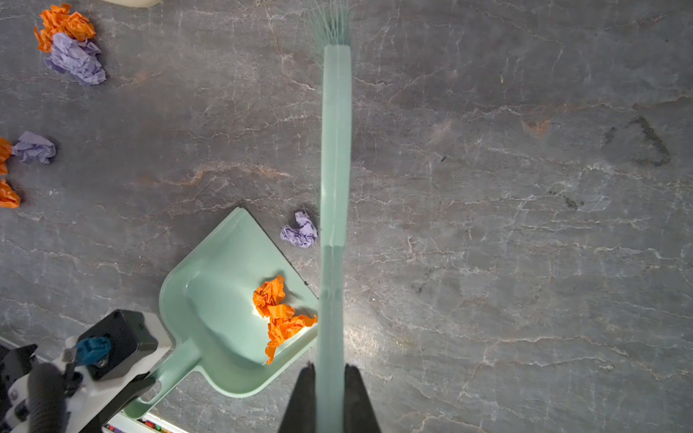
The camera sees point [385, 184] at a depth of 27.3 centimeters.
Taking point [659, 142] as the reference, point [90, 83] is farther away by 4.9 centimeters.
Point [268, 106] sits 27.9 centimeters from the camera.
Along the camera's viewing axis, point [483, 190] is 26.5 centimeters out.
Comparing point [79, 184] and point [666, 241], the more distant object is point [79, 184].
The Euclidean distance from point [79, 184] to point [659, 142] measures 55.6 centimeters.
